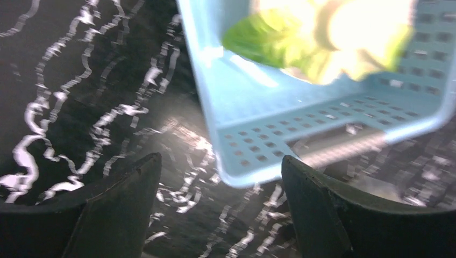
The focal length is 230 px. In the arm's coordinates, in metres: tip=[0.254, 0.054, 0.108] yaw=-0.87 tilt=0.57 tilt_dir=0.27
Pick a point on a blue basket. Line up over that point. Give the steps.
Blue basket: at (266, 109)
Going straight down, the gripper lands at: (196, 116)
Gap right in the picture ≈ 0.074 m
Gap up in the picture ≈ 0.003 m
Picture right, in the arm's axes = (cos(yaw), sin(yaw)) = (cos(-0.87), sin(-0.87)) = (0.645, -0.764)
Picture up, in the arm's axes = (-sin(yaw), cos(yaw)) = (0.764, 0.645)
Move = gap right × picture right + gap up × picture up = 0.074 × (0.645, -0.764) + 0.003 × (0.764, 0.645) = (0.050, -0.055) m
Target = tip + move = (0.254, 0.054) + (0.050, -0.055) = (0.304, -0.001) m
Distance to move = √(0.050² + (-0.055)²) = 0.074 m
Already lined up (within 0.02 m)? 0.074 ≥ 0.02, so no
